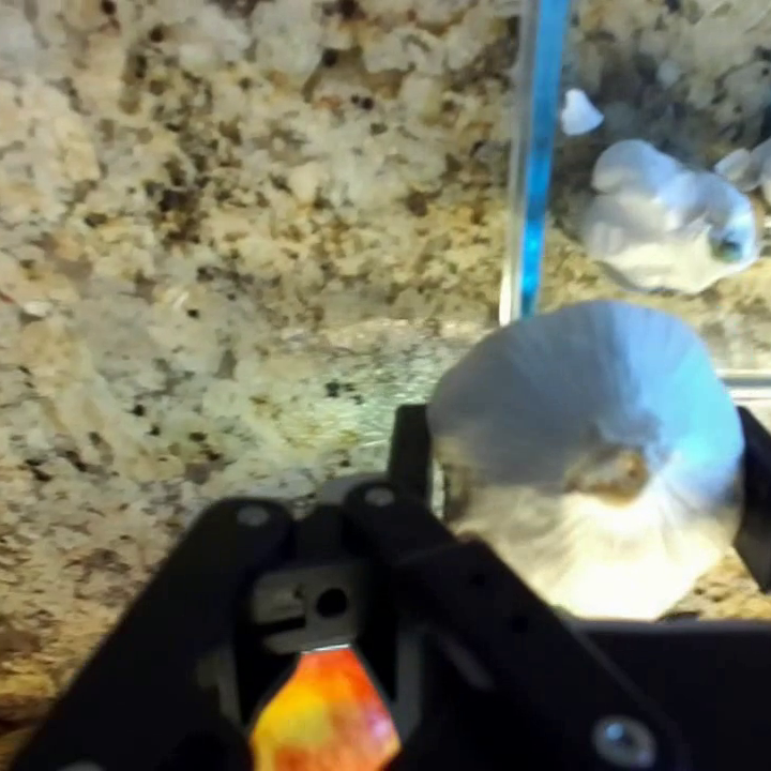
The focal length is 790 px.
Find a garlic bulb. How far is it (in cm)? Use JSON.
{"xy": [584, 419], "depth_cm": 12.9}
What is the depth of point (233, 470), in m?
0.319
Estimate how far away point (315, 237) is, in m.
0.268
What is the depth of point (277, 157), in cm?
25.3
